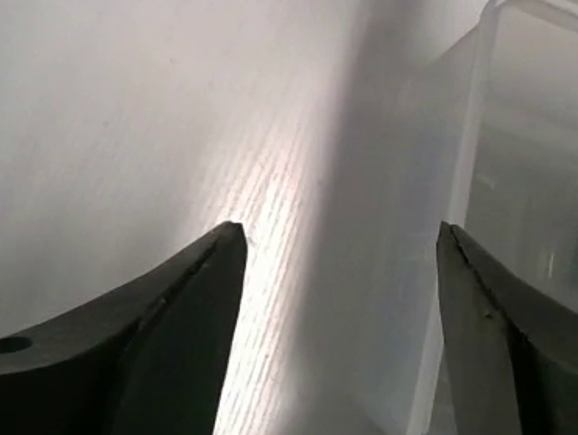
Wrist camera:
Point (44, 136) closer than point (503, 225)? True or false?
true
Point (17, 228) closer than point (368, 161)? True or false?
true
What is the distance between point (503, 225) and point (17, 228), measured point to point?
about 256 mm
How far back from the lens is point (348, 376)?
about 324 mm
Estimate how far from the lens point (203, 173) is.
about 308 mm
